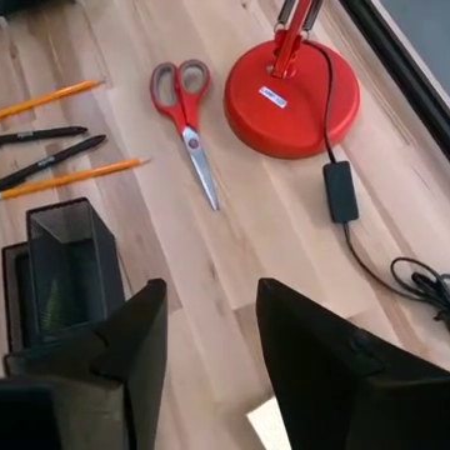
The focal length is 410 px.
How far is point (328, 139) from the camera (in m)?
0.42
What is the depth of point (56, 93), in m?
0.49
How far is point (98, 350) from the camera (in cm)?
6.5
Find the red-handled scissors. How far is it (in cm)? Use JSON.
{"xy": [180, 83], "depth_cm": 47.1}
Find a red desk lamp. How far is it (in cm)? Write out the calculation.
Location: (278, 81)
Endpoints: (225, 111), (342, 58)
Apparent span = √((342 − 225)² + (111 − 58)²) = 128 px
Actual span ≈ 14.4 cm
Depth = focal length × actual span ÷ apparent span = 410 × 14.4 ÷ 128 = 46.1 cm
